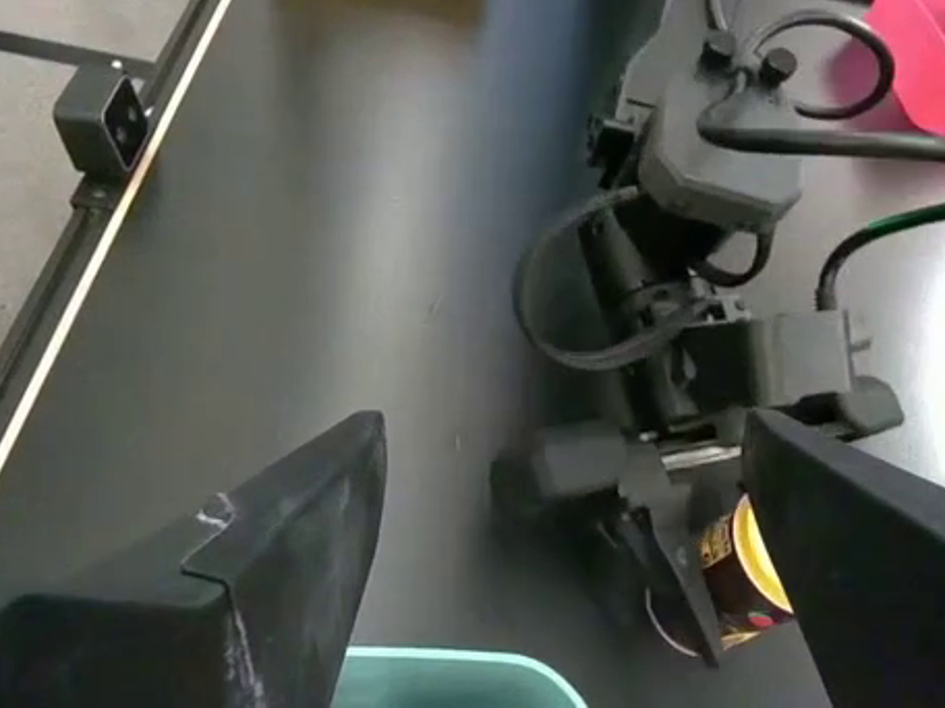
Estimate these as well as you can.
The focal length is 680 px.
**Question:** how to center the jaws on the teal bin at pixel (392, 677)? left or right, up or down, how much
(in cm)
**Answer:** To aim the arm at the teal bin, jog it 5.6 cm left and 14.7 cm down.

**Question:** Ignoring left-right and up-down, how far ahead of the fingers along the approach axis is the teal bin, in cm?
**Answer:** The approach depth from the fingertips to the teal bin is about 8.7 cm.

